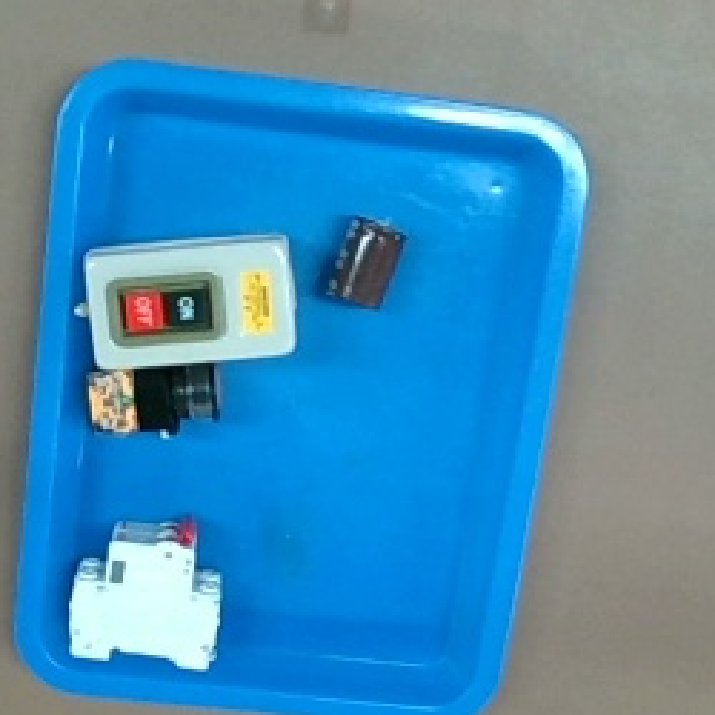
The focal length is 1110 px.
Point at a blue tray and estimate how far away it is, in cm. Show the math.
Position in the image: (358, 487)
Endpoints: (260, 710), (329, 88)
Apparent size = √((329 - 260)² + (710 - 88)²) = 626 px
Actual size ≈ 32.9 cm
Depth = focal length × actual size / apparent size = 1110 × 32.9 / 626 = 58.3 cm
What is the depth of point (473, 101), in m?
0.564
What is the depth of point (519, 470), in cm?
58.0
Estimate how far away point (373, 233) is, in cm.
55.4
